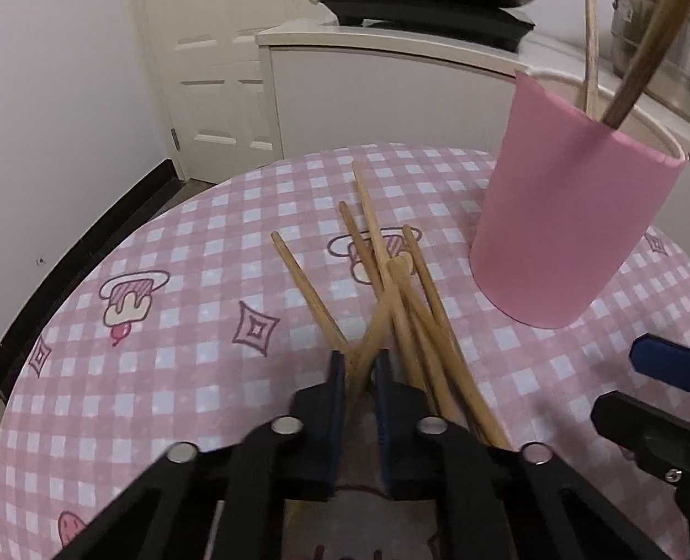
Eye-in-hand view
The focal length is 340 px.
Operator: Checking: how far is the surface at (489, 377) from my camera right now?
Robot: 141 mm
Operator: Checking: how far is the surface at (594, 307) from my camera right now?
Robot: 160 mm
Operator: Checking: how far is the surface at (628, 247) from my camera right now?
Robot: 108 mm
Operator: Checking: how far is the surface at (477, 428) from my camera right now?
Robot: 121 mm
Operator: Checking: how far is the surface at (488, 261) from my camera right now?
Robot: 159 mm
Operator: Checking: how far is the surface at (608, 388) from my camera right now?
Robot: 129 mm
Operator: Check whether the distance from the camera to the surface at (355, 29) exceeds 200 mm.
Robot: yes
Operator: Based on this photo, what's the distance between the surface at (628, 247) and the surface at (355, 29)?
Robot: 404 mm
